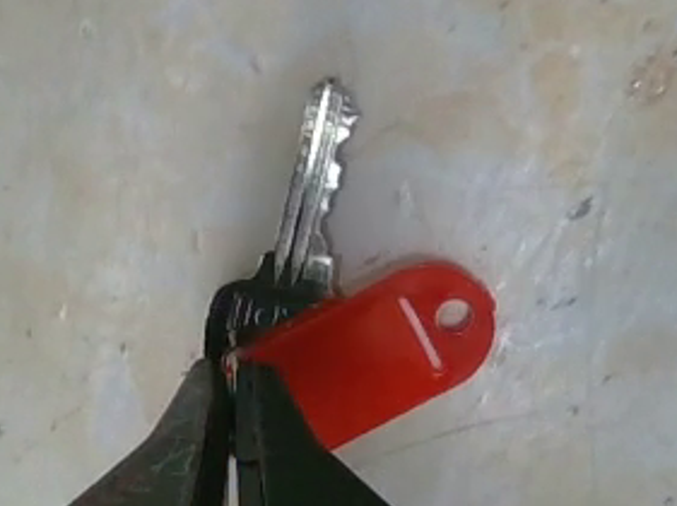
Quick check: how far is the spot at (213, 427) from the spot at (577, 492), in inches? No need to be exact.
The distance is about 3 in.
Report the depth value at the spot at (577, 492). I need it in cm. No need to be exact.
Around 16 cm.
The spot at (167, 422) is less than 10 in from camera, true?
yes
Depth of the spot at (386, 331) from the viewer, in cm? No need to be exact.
Maybe 15 cm.
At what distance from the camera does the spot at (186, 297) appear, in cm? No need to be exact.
Its depth is about 15 cm.
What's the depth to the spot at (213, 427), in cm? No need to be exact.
Around 11 cm.
